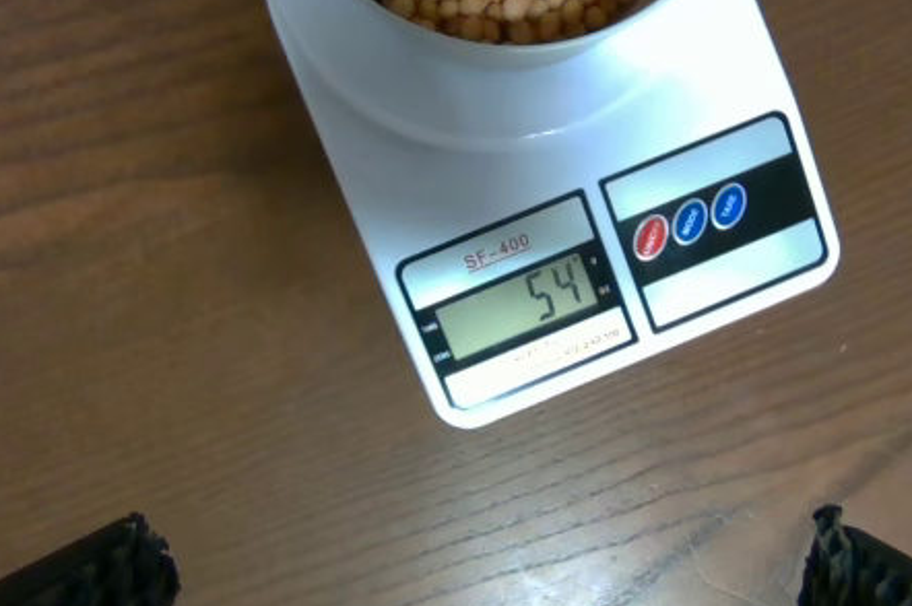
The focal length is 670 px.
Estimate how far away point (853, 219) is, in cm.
24.6
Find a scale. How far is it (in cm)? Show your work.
Pixel: (582, 192)
Endpoints: (348, 201), (767, 34)
Size in pixels = √((767 - 348)² + (201 - 34)²) = 451 px
Actual size ≈ 15.0 cm
Distance = focal length × actual size / size in pixels = 670 × 15.0 / 451 = 22.3 cm
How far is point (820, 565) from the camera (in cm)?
9.5
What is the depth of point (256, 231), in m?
0.238
